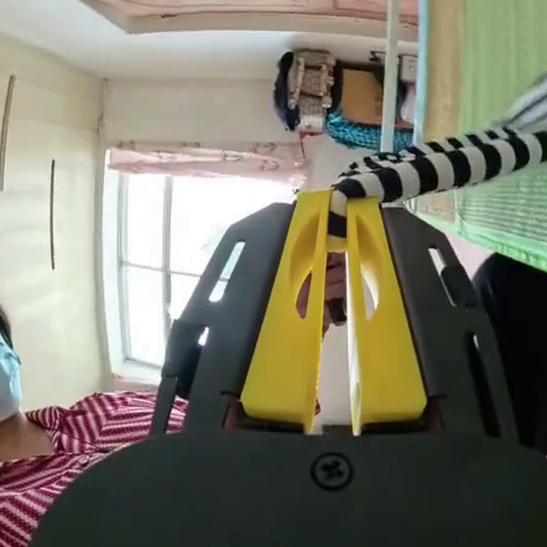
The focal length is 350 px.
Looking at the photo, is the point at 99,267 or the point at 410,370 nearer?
the point at 410,370

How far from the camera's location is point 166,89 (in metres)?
2.648

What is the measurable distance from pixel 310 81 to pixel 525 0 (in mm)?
1764

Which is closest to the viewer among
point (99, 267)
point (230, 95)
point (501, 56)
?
point (501, 56)

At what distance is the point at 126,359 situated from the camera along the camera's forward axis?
12.175 feet

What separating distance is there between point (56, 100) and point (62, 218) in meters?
0.950

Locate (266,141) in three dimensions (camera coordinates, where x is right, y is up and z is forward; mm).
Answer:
(-74, 1026, 2601)

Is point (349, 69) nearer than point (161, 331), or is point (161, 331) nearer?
point (349, 69)

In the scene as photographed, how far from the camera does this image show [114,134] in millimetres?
2842

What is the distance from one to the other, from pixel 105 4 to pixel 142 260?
2331 mm

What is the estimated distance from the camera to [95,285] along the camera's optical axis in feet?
10.755

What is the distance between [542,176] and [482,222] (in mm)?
136

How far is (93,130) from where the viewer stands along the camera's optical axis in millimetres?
2776

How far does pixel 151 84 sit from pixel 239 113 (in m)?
0.879

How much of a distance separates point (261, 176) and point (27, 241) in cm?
189.8

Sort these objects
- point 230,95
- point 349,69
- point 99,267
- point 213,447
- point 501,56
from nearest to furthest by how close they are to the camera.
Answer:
point 213,447
point 501,56
point 349,69
point 230,95
point 99,267

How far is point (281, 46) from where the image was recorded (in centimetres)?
179.7

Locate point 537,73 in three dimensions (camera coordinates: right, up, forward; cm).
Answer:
(26.9, 19.7, 24.6)

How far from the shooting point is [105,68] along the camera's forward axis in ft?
7.988

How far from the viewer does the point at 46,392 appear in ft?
8.699

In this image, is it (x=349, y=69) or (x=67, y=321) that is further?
(x=67, y=321)

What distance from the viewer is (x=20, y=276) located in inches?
90.52

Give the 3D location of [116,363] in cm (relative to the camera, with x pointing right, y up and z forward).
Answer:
(-168.9, -99.6, 358.0)
